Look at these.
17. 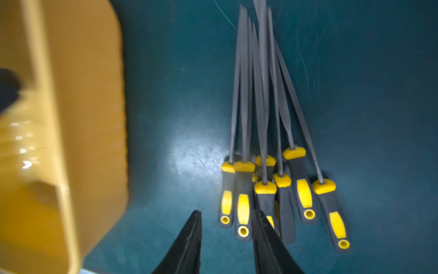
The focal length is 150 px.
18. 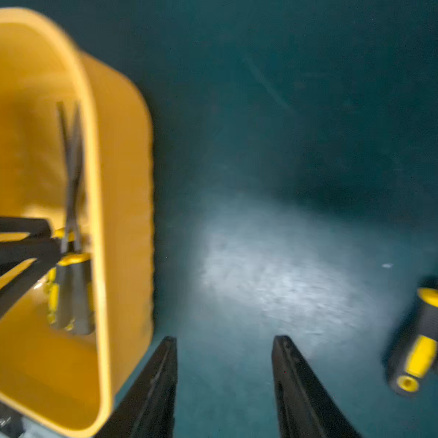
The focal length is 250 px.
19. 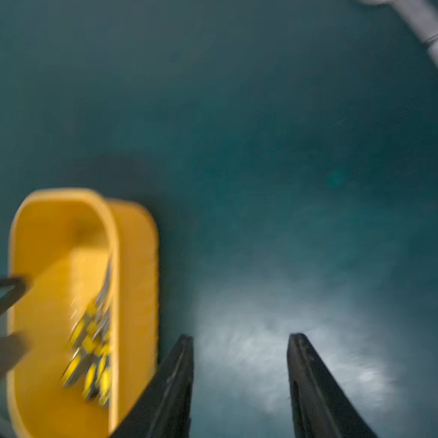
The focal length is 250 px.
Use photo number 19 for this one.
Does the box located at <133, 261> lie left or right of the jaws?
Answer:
left
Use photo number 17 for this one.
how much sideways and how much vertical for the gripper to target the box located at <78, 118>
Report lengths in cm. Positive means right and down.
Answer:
[-9.2, -5.3]
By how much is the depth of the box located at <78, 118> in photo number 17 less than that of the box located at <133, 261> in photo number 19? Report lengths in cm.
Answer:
13.8
